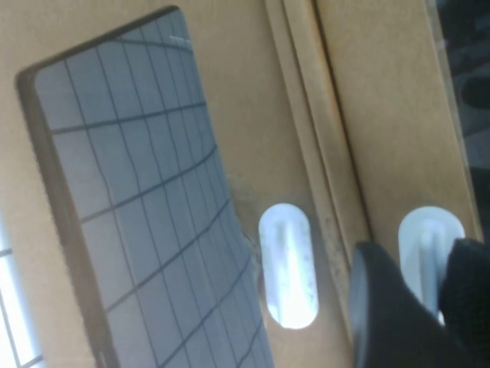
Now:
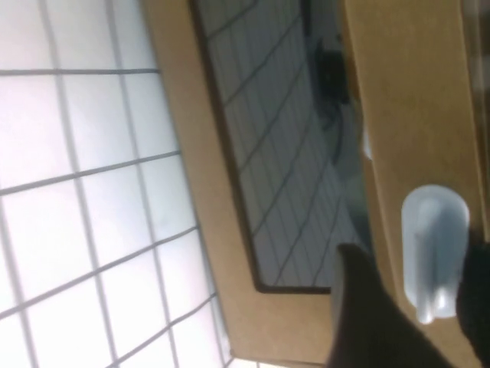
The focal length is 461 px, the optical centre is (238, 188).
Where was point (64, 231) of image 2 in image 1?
out of view
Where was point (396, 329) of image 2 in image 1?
on the gripper
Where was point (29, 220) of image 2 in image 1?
out of view
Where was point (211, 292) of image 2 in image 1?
out of view
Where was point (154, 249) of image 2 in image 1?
out of view
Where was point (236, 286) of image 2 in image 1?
out of view
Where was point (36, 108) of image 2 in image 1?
out of view
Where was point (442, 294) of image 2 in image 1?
moved
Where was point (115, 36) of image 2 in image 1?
out of view
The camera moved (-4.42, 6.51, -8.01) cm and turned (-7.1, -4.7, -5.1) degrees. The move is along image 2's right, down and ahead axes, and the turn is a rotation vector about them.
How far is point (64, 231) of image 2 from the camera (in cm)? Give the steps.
Match in image 1: out of view, so can't triangulate
Depth ≈ 21.7 cm
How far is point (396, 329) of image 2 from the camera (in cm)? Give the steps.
Match in image 1: it moves with the camera, so can't triangulate
Depth ≈ 7.5 cm
